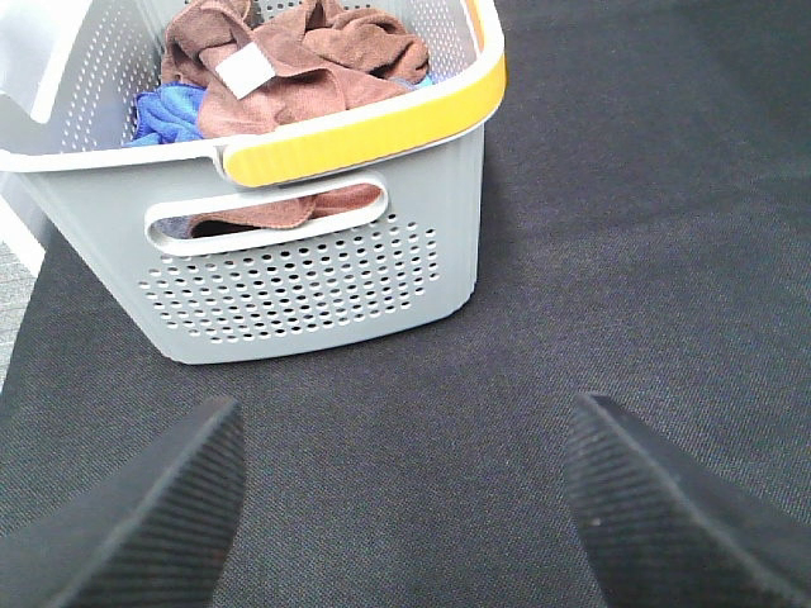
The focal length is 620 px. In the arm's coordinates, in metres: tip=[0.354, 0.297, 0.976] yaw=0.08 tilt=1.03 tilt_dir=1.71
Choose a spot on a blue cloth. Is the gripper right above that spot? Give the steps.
Blue cloth: pixel (167, 110)
Where the gripper would land: below the picture
Offset right in the picture ≈ -0.195 m
Offset up in the picture ≈ 0.352 m
Picture right, in the arm's axes = (cos(yaw), sin(yaw)) = (cos(0.08), sin(0.08)) = (0.997, 0.080)
Picture up, in the arm's axes = (-sin(yaw), cos(yaw)) = (-0.080, 0.997)
Move = offset right * picture right + offset up * picture up = -0.195 * (0.997, 0.080) + 0.352 * (-0.080, 0.997) = (-0.223, 0.335) m
Target = tip + move = (0.354, 0.297) + (-0.223, 0.335) = (0.131, 0.632) m
Length of the move = sqrt((-0.223)^2 + 0.335^2) = 0.402 m
Lined up (within 0.02 m)? 0.402 >= 0.02, so no
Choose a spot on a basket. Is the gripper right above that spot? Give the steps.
Basket: pixel (382, 269)
Where the gripper would land: below the picture
Offset right in the picture ≈ -0.026 m
Offset up in the picture ≈ 0.186 m
Picture right, in the arm's axes = (cos(yaw), sin(yaw)) = (cos(0.08), sin(0.08)) = (0.997, 0.080)
Picture up, in the arm's axes = (-sin(yaw), cos(yaw)) = (-0.080, 0.997)
Move = offset right * picture right + offset up * picture up = -0.026 * (0.997, 0.080) + 0.186 * (-0.080, 0.997) = (-0.041, 0.183) m
Target = tip + move = (0.354, 0.297) + (-0.041, 0.183) = (0.313, 0.480) m
Length of the move = sqrt((-0.041)^2 + 0.183^2) = 0.188 m
Lined up (within 0.02 m)? 0.188 >= 0.02, so no
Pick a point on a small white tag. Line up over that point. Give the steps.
Small white tag: pixel (246, 70)
Where the gripper would land: below the picture
Offset right in the picture ≈ -0.121 m
Offset up in the picture ≈ 0.342 m
Picture right, in the arm's axes = (cos(yaw), sin(yaw)) = (cos(0.08), sin(0.08)) = (0.997, 0.080)
Picture up, in the arm's axes = (-sin(yaw), cos(yaw)) = (-0.080, 0.997)
Move = offset right * picture right + offset up * picture up = -0.121 * (0.997, 0.080) + 0.342 * (-0.080, 0.997) = (-0.148, 0.331) m
Target = tip + move = (0.354, 0.297) + (-0.148, 0.331) = (0.206, 0.628) m
Length of the move = sqrt((-0.148)^2 + 0.331^2) = 0.363 m
Already lined up (within 0.02 m)? 0.363 >= 0.02, so no
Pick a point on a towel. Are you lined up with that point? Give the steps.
Towel: pixel (313, 85)
Where the gripper would land: below the picture
Offset right in the picture ≈ -0.076 m
Offset up in the picture ≈ 0.342 m
Picture right, in the arm's axes = (cos(yaw), sin(yaw)) = (cos(0.08), sin(0.08)) = (0.997, 0.080)
Picture up, in the arm's axes = (-sin(yaw), cos(yaw)) = (-0.080, 0.997)
Move = offset right * picture right + offset up * picture up = -0.076 * (0.997, 0.080) + 0.342 * (-0.080, 0.997) = (-0.103, 0.335) m
Target = tip + move = (0.354, 0.297) + (-0.103, 0.335) = (0.251, 0.632) m
Length of the move = sqrt((-0.103)^2 + 0.335^2) = 0.350 m
Lined up (within 0.02 m)? 0.350 >= 0.02, so no
